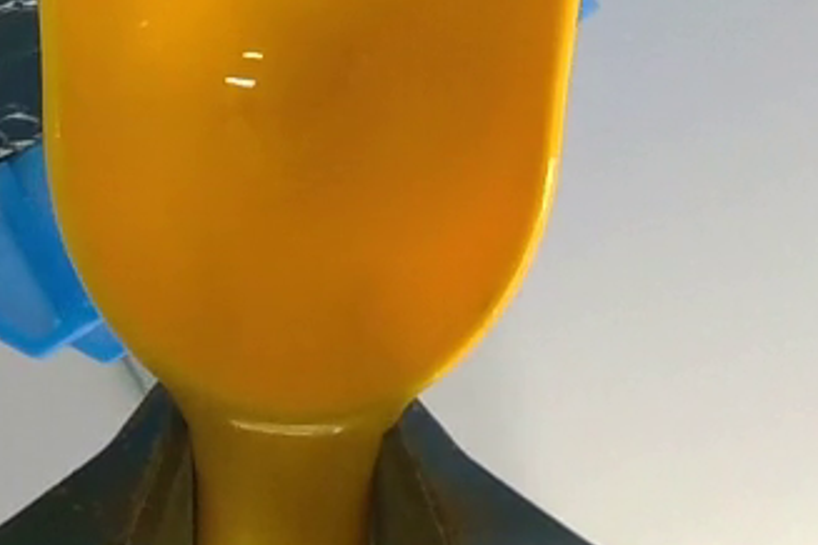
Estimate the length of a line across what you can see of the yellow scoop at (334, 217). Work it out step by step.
Physical size ≈ 5.5 cm
Endpoints: (61, 217), (541, 217)
Apparent size = 541 - 61 = 480 px
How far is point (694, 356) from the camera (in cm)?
66.1
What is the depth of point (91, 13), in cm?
10.6
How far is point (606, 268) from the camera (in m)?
0.69
